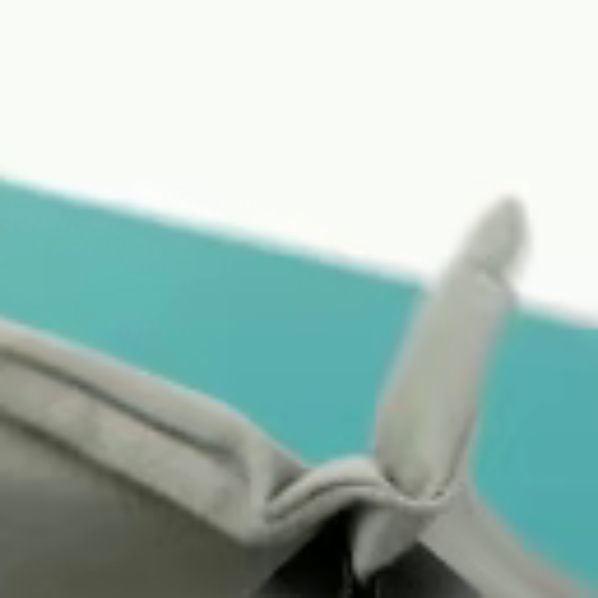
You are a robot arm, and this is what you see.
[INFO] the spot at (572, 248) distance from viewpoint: 70.1cm.
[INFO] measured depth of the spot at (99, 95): 71.4cm.
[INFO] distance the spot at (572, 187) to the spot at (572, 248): 4.4cm.
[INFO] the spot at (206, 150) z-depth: 72.0cm.
